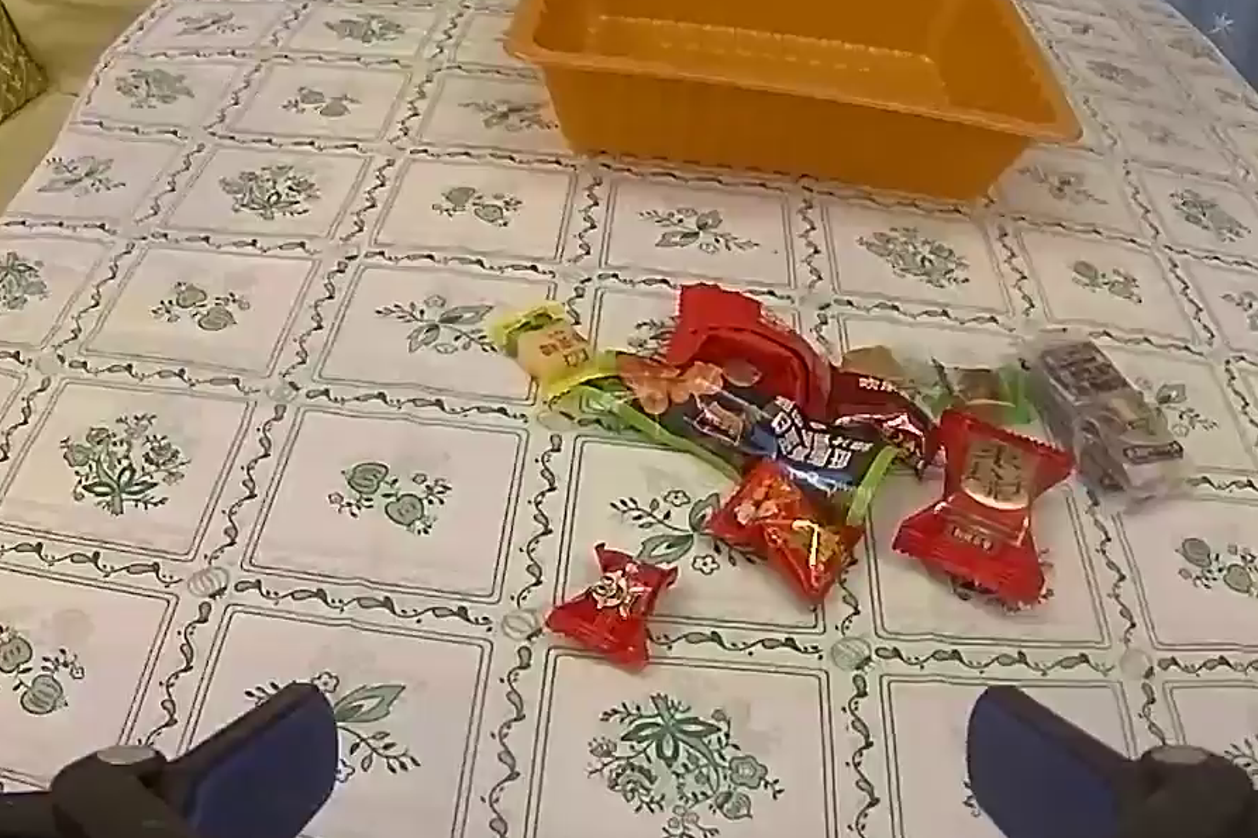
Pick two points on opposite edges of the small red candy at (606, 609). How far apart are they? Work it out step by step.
Physical size ≈ 3.3 cm
Edges: (592, 652), (626, 553)
Size in pixels = √((626 − 592)² + (652 − 553)²) = 105 px
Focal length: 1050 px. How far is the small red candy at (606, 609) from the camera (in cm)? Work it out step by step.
Depth = focal length × physical size / size in pixels = 1050 × 3.3 / 105 = 33.0 cm
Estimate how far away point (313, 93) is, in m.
0.53
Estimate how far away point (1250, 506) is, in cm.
38.1
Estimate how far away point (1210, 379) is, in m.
0.44
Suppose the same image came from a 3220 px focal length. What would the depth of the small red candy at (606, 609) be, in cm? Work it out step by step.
Depth = focal length × physical size / size in pixels = 3220 × 3.3 / 105 = 101.2 cm
